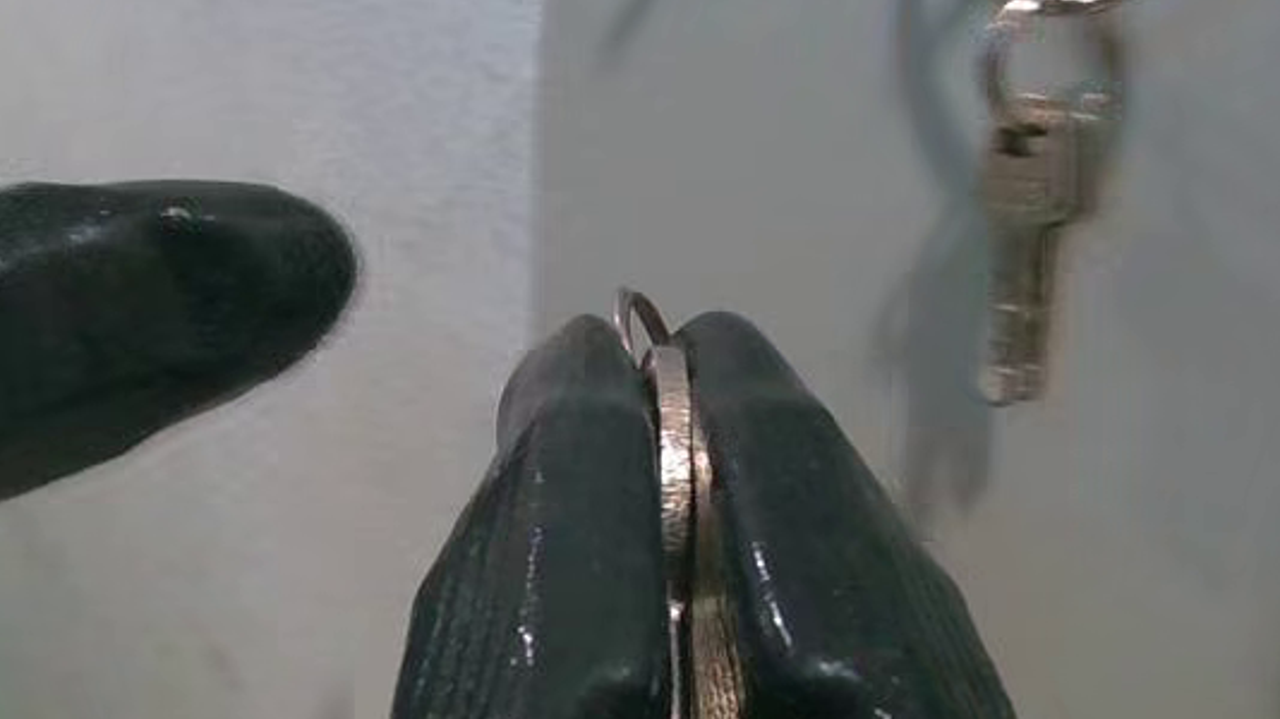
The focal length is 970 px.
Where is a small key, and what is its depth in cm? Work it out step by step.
Location: (1029, 166)
Edges: (1030, 399), (1034, 97)
Apparent span = sqrt((1034 - 1030)^2 + (399 - 97)^2) = 302 px
Actual span ≈ 4.0 cm
Depth = focal length * actual span / apparent span = 970 * 4.0 / 302 = 12.8 cm
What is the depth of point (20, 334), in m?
0.093
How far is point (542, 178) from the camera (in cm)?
21.3
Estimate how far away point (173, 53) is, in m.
0.365
